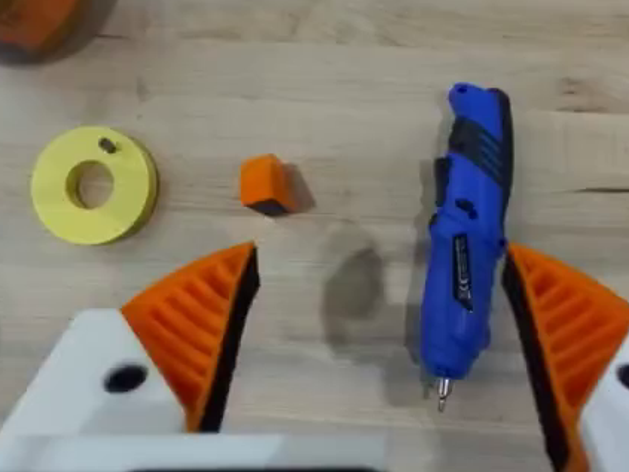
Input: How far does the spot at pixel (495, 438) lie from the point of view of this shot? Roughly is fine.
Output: About 40 cm
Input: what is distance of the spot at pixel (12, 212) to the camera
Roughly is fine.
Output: About 45 cm
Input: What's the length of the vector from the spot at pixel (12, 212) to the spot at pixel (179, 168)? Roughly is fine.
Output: About 13 cm
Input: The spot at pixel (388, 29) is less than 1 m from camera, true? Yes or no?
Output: Yes
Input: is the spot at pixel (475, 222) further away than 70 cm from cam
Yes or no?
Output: No
